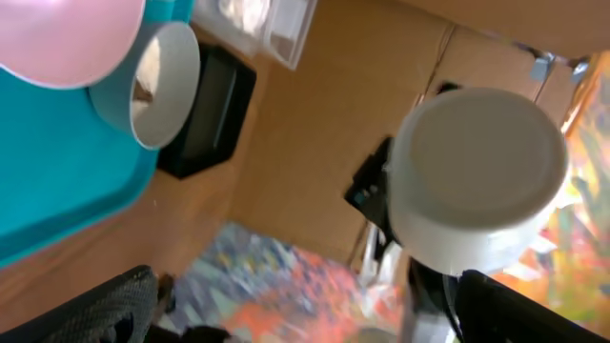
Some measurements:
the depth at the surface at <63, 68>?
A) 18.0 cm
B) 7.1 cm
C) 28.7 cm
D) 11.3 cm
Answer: A
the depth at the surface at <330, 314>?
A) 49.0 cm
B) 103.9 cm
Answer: B
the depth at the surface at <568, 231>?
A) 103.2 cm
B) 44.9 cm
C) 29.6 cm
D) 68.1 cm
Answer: A
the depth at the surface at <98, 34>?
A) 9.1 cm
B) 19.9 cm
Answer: B
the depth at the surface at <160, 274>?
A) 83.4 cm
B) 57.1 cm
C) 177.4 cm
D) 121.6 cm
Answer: B
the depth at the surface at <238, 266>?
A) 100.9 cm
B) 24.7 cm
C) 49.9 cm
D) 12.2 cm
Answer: A
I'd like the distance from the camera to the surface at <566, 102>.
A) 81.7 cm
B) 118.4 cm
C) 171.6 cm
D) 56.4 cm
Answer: A
